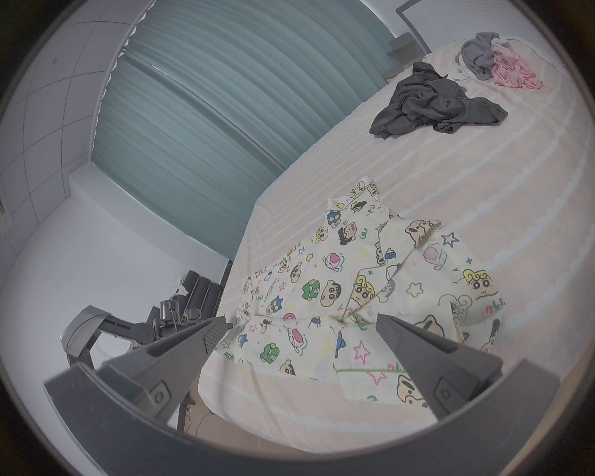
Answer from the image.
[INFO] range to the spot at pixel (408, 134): 36.2cm
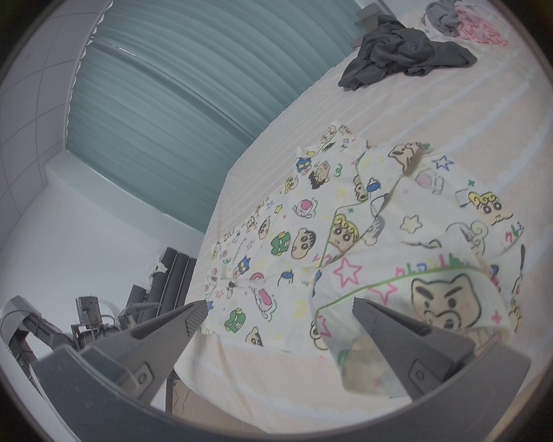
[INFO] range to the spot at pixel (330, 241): 17.9cm
